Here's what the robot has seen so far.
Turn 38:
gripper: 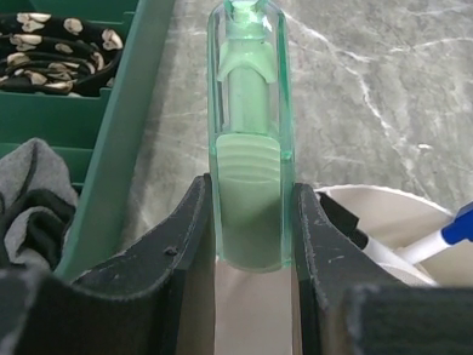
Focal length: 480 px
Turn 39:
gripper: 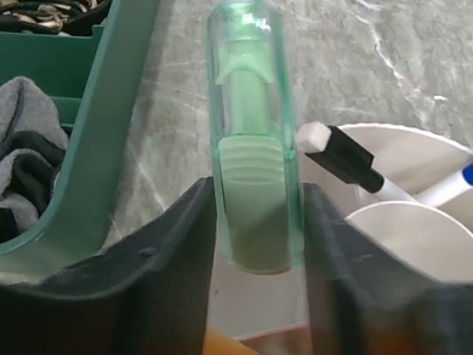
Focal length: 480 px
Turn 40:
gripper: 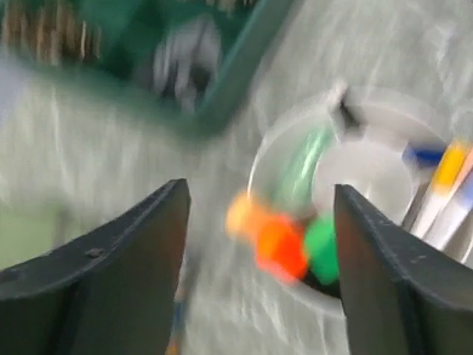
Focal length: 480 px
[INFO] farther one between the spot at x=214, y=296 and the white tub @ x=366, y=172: the spot at x=214, y=296
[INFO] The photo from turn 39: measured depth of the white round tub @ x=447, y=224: 6.1 inches
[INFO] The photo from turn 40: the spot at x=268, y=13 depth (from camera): 16.5 inches
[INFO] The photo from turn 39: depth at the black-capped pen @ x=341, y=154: 6.8 inches
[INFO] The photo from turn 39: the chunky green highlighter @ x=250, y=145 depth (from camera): 5.3 inches
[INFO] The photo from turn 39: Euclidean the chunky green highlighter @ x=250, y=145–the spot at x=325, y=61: 8.3 inches
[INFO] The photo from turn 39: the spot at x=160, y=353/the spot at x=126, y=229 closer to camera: the spot at x=160, y=353
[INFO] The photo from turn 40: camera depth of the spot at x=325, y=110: 13.3 inches
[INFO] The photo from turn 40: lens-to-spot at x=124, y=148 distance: 18.1 inches
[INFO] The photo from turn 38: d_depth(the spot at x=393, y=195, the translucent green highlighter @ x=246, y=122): 3.5 inches
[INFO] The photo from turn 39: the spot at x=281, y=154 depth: 5.4 inches
